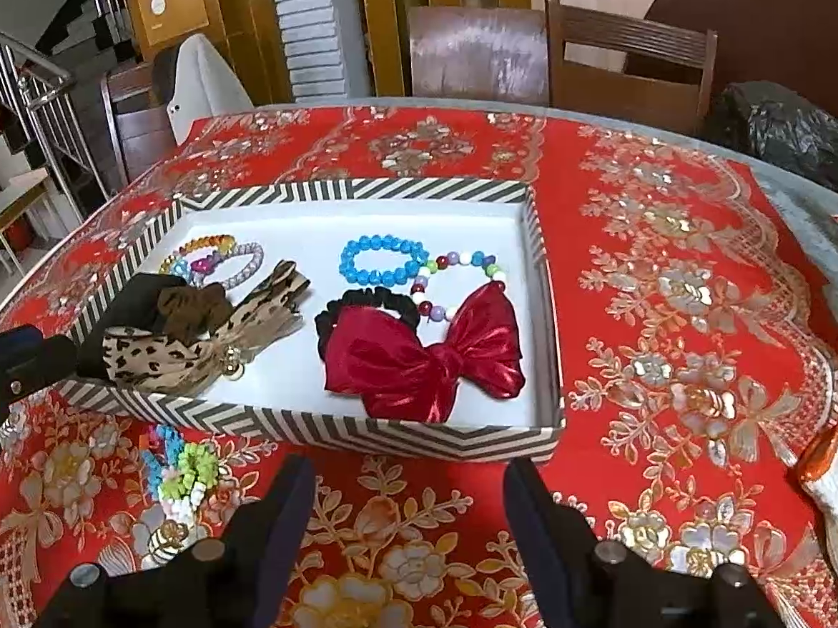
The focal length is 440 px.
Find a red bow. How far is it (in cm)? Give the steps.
Location: (425, 358)
Opposite edges: (322, 361), (520, 348)
Apparent span = sqrt((520 - 322)^2 + (361 - 348)^2) = 198 px
Real span ≈ 10.8 cm
Distance from the camera = focal length * real span / apparent span = 440 * 10.8 / 198 = 24.0 cm
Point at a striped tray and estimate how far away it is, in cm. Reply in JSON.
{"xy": [353, 429], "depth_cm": 19.8}
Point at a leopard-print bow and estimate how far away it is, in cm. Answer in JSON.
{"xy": [189, 351], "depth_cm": 24.3}
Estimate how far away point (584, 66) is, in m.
0.722
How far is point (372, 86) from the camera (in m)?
1.191
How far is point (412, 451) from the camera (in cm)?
20.8
